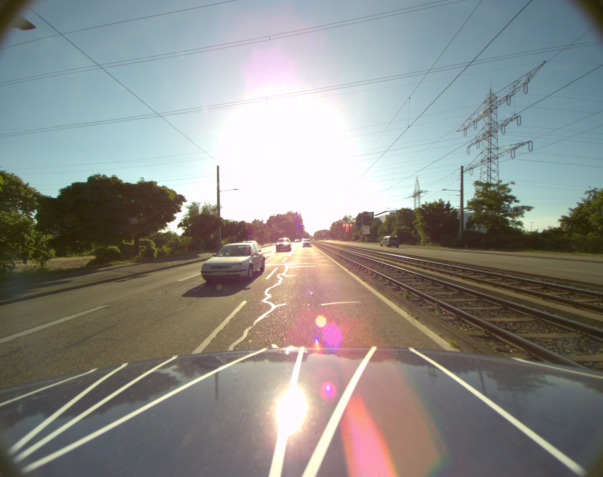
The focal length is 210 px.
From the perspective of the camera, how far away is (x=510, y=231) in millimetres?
25351

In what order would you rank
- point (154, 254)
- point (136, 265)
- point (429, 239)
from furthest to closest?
point (154, 254)
point (429, 239)
point (136, 265)

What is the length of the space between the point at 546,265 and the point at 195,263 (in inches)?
874

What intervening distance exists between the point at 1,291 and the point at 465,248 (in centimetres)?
3824

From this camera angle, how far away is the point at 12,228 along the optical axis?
62.0 ft

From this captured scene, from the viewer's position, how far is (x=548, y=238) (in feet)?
67.0

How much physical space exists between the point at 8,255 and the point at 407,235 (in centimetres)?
5902

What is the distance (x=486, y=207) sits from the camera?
1133 inches

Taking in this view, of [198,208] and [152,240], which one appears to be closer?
[198,208]

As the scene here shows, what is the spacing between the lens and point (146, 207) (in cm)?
1463

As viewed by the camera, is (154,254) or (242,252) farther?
(154,254)

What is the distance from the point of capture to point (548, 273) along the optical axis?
9.39 meters

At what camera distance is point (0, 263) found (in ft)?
71.2

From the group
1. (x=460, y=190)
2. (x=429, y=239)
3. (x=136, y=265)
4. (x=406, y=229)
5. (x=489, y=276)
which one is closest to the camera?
(x=489, y=276)

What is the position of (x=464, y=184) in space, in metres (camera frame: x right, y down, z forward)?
(22.55, -7.81, 29.55)

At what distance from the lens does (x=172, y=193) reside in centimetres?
1479

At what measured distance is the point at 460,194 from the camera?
97.6ft

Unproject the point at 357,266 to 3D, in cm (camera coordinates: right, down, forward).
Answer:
(319, 150, 1229)

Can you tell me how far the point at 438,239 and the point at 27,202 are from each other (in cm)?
5313

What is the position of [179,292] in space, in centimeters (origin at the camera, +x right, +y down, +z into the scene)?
(-411, 171, 706)

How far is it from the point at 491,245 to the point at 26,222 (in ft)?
160

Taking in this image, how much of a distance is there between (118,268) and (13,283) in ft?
12.9

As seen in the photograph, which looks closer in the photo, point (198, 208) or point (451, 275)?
point (451, 275)
